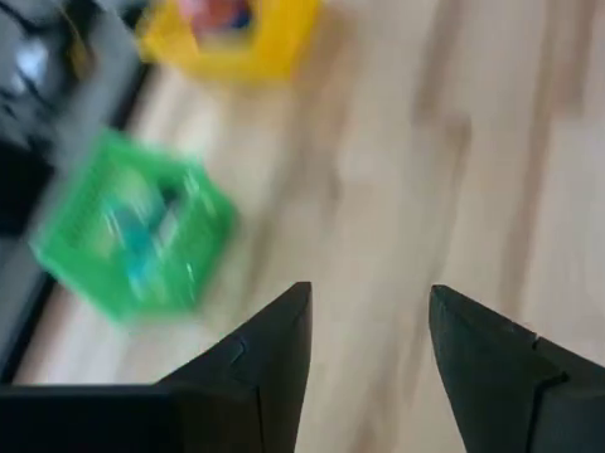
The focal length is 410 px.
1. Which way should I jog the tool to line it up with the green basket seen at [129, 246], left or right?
left
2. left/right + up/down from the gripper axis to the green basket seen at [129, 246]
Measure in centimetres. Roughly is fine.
left: 18 centimetres and down: 7 centimetres
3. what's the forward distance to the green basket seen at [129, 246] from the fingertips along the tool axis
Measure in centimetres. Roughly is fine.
21 centimetres
